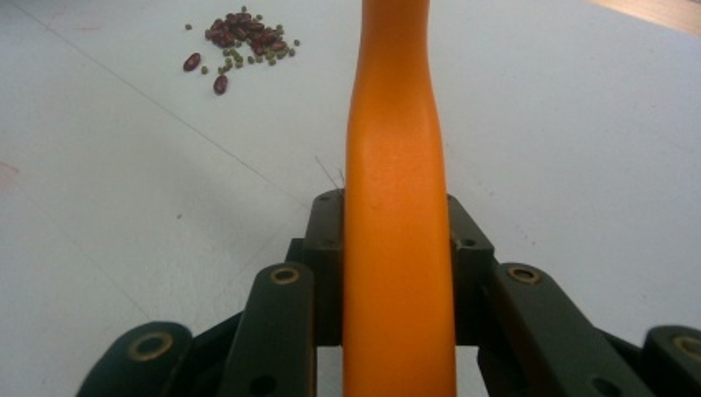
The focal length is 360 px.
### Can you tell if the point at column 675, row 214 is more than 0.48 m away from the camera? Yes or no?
no

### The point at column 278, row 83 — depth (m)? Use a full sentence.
The depth of the point at column 278, row 83 is 0.252 m.

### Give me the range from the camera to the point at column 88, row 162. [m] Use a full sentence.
The distance from the camera to the point at column 88, row 162 comes out to 0.217 m.

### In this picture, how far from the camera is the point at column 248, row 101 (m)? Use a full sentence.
In this image, the depth of the point at column 248, row 101 is roughly 0.243 m.

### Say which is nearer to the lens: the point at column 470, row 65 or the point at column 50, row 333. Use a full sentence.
Weighing the point at column 470, row 65 against the point at column 50, row 333 for camera distance, the nearer is the point at column 50, row 333.

